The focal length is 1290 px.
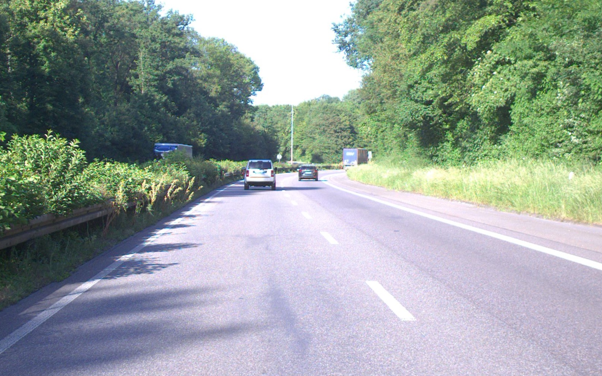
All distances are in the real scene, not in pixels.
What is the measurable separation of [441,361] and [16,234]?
6.86 m

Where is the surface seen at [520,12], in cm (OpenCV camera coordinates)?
(1040, -824, 6132)

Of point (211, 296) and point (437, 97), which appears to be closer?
point (211, 296)

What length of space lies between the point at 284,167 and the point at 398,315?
6143 centimetres

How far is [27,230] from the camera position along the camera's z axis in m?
16.8

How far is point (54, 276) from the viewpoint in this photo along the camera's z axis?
54.4 feet

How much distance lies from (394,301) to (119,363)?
5132 mm

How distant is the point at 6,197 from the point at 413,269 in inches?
252

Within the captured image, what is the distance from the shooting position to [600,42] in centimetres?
4719

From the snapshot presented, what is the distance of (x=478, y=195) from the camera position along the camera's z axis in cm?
5045

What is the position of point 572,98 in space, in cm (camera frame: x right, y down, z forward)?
(1084, -354, 5191)

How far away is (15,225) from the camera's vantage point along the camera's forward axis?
1489cm

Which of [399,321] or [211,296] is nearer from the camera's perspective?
[399,321]

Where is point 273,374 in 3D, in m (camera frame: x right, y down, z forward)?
(-0.20, 1.33, 9.31)

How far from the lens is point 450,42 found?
63.2 meters

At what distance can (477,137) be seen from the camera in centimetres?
7059

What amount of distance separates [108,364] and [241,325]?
2.62 meters

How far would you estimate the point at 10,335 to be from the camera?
37.0 feet

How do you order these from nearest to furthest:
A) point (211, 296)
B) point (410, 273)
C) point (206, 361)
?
point (206, 361) → point (211, 296) → point (410, 273)

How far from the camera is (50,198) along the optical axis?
17221mm

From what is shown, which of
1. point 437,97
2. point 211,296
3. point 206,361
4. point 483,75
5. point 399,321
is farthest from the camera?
point 437,97

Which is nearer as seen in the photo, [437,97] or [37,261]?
[37,261]

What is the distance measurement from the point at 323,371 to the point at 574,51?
38.2 m
